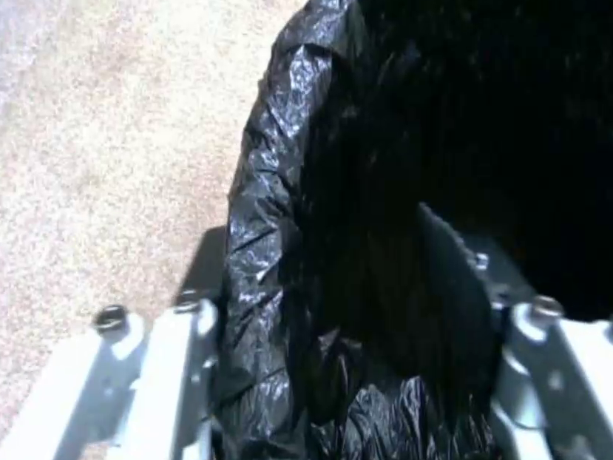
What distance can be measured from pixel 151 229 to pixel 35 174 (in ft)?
0.434

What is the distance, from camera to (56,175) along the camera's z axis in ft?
1.262

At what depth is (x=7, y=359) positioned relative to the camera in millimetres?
332

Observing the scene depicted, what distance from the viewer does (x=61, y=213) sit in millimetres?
375

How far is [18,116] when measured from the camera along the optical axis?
399 mm

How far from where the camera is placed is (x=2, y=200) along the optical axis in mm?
372

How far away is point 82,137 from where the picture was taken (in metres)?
0.400

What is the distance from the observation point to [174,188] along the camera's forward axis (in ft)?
1.286

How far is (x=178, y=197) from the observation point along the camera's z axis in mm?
389

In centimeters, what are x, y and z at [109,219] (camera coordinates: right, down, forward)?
(-20.5, -0.8, 37.7)

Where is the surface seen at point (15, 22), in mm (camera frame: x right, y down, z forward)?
(-349, -187, 435)

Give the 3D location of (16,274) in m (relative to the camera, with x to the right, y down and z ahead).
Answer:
(-0.283, 0.033, 0.353)

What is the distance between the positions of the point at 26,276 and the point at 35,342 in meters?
0.051

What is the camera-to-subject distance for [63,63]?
1.394 ft
